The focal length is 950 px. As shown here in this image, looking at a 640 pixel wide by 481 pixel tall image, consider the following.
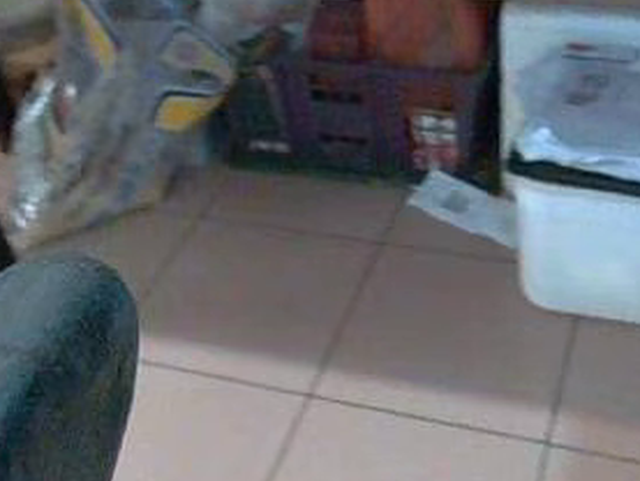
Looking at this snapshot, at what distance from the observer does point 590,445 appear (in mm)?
984

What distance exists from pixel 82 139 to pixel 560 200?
64.7cm

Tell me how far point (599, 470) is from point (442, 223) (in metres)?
0.44

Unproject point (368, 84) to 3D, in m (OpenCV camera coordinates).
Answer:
(0.069, -0.212, 1.282)

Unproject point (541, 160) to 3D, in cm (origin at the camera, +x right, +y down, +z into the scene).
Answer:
(23.2, -8.3, 96.6)

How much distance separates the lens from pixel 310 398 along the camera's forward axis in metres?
1.08

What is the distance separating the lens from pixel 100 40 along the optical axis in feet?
3.96

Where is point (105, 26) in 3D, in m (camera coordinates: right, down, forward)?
(-0.265, -0.268, 1.206)

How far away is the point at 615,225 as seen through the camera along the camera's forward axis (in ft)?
3.24

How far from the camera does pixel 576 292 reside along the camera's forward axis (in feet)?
3.56

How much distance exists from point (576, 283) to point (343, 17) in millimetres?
482

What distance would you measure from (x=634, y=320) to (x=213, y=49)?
0.65 m

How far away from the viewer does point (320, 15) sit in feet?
4.21

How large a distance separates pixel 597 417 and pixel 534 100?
1.155 ft

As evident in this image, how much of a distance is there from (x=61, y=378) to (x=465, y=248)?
1.18 metres

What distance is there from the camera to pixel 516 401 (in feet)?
3.41

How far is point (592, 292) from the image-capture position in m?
1.07

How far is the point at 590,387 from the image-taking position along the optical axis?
1.04m
